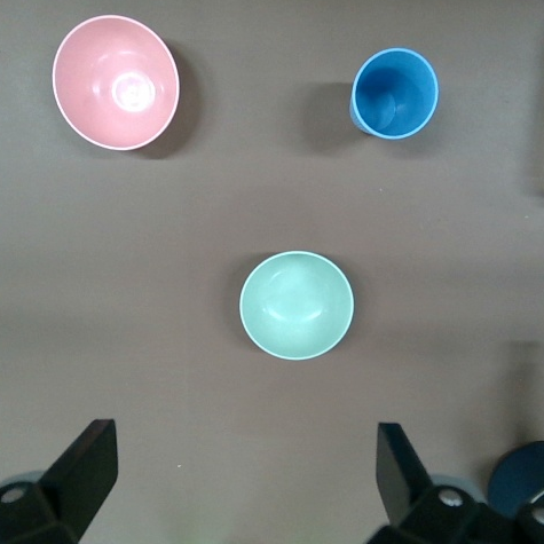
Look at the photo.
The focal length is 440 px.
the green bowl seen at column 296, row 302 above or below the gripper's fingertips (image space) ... above
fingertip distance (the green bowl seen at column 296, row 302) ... 0.419 metres
